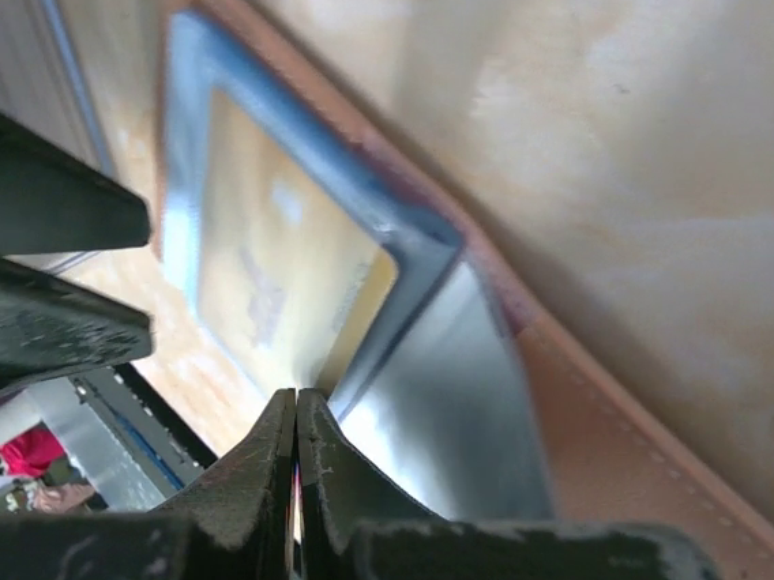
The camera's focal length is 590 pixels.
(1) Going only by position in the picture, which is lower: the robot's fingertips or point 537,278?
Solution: the robot's fingertips
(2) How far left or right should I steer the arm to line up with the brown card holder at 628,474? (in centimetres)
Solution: 5 centimetres right
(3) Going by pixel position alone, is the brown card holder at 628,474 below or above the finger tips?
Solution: below
